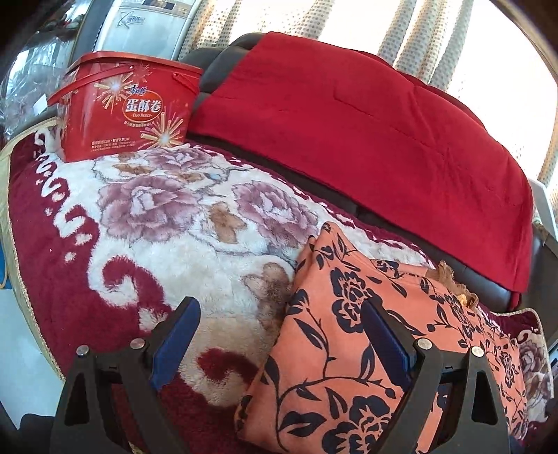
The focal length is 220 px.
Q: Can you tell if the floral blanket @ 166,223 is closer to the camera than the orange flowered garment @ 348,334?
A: No
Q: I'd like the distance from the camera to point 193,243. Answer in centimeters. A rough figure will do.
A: The depth is 18 cm.
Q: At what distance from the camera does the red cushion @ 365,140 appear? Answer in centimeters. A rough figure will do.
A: Maybe 43 cm.
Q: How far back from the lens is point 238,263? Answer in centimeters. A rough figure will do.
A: It's roughly 20 cm from the lens.
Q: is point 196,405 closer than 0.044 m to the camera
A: No
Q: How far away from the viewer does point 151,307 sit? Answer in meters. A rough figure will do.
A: 0.13 m.
